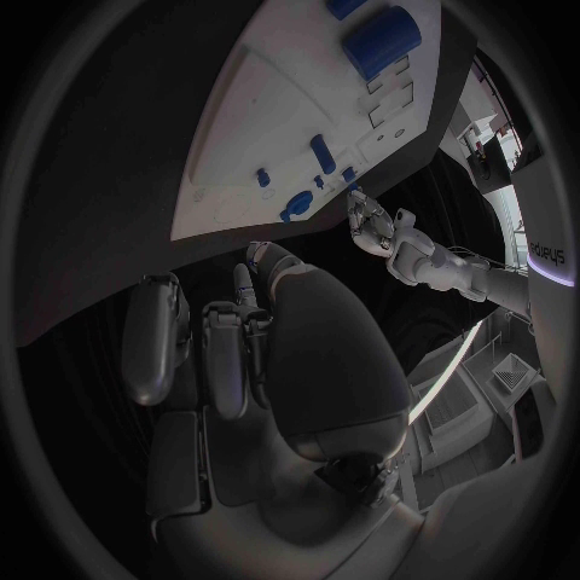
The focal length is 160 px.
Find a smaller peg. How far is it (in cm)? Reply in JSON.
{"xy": [323, 151], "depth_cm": 15.1}
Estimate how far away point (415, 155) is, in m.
0.340
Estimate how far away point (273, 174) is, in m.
0.184
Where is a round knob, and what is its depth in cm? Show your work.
Position in the image: (297, 202)
Edge pixels: (283, 220), (311, 192)
Apparent size = √((311 − 283)² + (220 − 192)²) = 40 px
Actual size ≈ 7.7 cm
Distance from the camera = focal length × actual size / apparent size = 160 × 7.7 / 40 = 30.8 cm
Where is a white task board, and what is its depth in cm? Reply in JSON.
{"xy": [303, 110], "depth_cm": 11.1}
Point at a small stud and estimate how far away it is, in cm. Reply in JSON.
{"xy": [262, 178], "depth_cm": 16.0}
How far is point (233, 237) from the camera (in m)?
0.328
